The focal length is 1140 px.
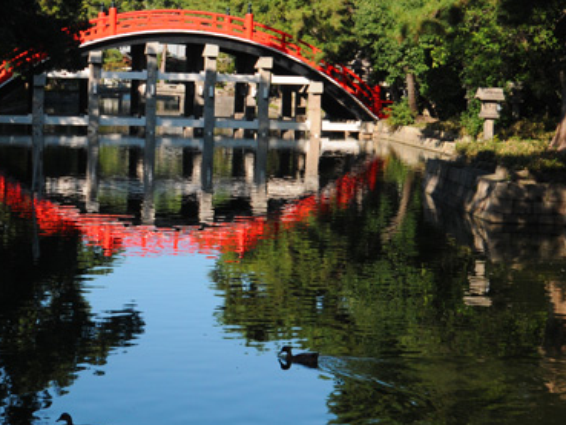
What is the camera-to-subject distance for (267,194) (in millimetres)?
27921

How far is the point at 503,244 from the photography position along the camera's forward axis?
20.0 meters

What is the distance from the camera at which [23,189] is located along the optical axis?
1046 inches

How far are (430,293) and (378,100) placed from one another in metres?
38.8

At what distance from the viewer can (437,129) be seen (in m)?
43.6

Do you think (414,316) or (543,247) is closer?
(414,316)

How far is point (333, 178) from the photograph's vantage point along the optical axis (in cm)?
3251

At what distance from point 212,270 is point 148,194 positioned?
10.9 m

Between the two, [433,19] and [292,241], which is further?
[433,19]

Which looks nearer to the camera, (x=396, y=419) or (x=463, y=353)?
(x=396, y=419)

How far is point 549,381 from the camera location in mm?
10819

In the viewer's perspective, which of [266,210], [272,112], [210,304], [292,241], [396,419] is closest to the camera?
[396,419]

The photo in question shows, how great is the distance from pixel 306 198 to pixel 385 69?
24236mm

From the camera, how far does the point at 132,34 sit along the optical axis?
158ft

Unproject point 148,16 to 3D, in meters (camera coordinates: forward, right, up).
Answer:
(49.03, -5.85, 8.53)

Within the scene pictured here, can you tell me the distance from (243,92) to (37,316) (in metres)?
50.0

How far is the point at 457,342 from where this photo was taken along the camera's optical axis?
1223cm

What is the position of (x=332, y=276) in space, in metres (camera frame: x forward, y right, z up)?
(15.87, 0.67, -0.89)

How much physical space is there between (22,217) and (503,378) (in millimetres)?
12606

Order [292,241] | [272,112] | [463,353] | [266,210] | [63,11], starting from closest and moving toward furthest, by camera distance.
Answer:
[463,353]
[292,241]
[266,210]
[63,11]
[272,112]

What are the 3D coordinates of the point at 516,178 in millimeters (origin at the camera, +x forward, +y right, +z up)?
(24601, 4899, 714)

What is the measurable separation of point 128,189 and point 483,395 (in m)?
18.8

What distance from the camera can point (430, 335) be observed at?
1247 cm
